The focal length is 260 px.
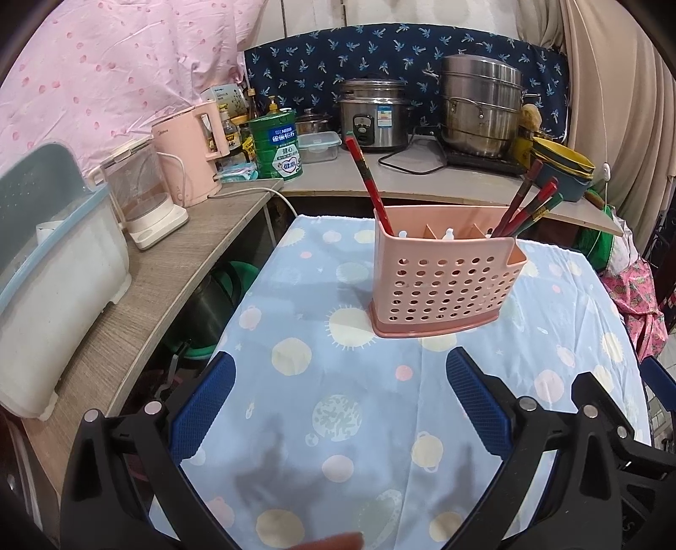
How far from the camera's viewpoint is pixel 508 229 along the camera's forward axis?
208 millimetres

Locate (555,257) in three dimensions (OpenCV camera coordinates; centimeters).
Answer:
(45.0, -3.4, 40.0)

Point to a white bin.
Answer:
[54,287]

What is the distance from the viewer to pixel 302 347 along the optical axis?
0.303m

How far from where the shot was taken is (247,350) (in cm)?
30.3

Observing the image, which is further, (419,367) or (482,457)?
(419,367)

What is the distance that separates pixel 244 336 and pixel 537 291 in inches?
18.04

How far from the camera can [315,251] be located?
1.443 ft

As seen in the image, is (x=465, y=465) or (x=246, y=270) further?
(x=246, y=270)

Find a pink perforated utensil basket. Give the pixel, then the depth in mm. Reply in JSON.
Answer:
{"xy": [445, 287], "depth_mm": 255}

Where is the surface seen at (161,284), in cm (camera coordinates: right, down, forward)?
(-28.6, 1.7, 34.9)

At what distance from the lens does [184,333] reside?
53.5 centimetres

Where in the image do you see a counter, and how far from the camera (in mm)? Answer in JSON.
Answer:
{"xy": [422, 182], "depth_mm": 611}

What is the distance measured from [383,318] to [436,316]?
0.209ft

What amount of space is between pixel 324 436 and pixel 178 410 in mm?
205

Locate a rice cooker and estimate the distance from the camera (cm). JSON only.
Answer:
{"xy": [374, 114], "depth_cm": 70.7}

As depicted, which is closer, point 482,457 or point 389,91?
point 482,457

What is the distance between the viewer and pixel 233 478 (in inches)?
7.35

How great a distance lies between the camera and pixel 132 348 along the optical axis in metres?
0.255

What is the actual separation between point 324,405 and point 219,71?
1199mm

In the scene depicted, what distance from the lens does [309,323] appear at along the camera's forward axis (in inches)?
13.00

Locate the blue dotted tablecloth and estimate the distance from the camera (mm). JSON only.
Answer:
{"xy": [347, 381], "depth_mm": 270}
